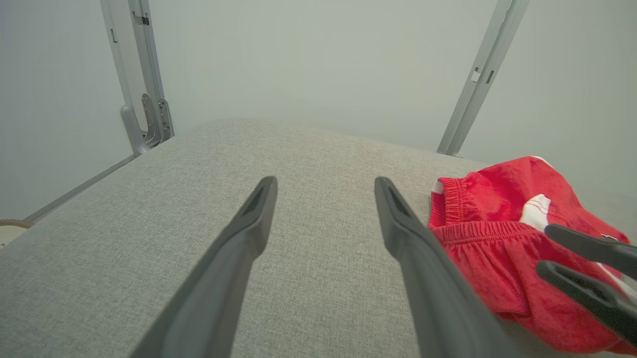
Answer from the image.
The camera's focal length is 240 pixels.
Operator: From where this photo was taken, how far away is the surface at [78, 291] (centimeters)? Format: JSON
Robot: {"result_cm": 17.1}
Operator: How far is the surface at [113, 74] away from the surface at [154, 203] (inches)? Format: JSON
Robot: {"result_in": 22.7}
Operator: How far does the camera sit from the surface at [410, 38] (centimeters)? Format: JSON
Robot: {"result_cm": 60.8}
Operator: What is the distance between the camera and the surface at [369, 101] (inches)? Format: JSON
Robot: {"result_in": 27.3}
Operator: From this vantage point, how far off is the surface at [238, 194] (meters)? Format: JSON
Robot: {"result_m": 0.272}
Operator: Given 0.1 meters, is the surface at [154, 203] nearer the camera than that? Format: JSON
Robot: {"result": false}
